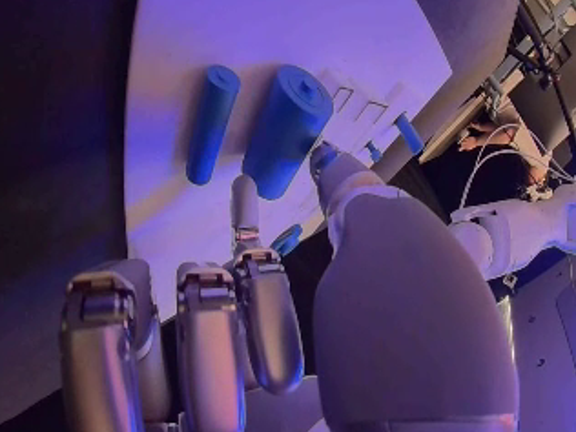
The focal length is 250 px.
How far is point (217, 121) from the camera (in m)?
0.09
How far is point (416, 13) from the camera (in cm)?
13.4
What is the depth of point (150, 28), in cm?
5.9
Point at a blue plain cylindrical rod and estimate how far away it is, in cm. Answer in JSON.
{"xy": [405, 128], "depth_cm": 25.6}
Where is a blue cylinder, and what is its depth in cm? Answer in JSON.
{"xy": [296, 112], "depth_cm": 10.5}
